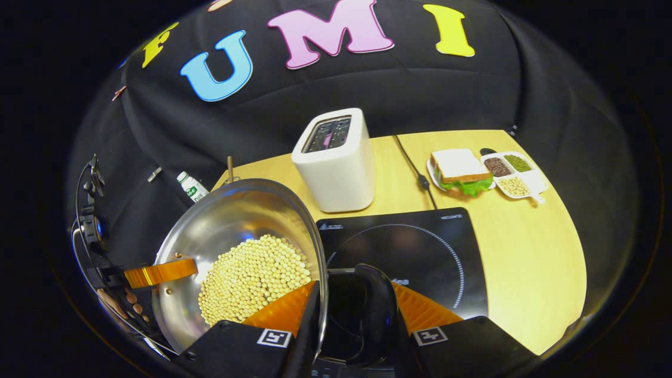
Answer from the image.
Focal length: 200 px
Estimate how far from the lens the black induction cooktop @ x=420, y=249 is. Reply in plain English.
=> From the lens, the black induction cooktop @ x=420, y=249 is about 25.2 centimeters away.
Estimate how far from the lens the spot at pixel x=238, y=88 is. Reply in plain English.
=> From the lens, the spot at pixel x=238, y=88 is about 61.3 centimeters away.
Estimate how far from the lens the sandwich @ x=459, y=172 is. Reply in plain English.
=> From the lens, the sandwich @ x=459, y=172 is about 33.2 centimeters away.
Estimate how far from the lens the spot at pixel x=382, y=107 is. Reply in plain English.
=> From the lens, the spot at pixel x=382, y=107 is about 65.1 centimeters away.
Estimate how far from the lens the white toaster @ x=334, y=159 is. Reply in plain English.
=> From the lens, the white toaster @ x=334, y=159 is about 31.3 centimeters away.
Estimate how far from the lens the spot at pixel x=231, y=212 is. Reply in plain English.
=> From the lens, the spot at pixel x=231, y=212 is about 22.6 centimeters away.
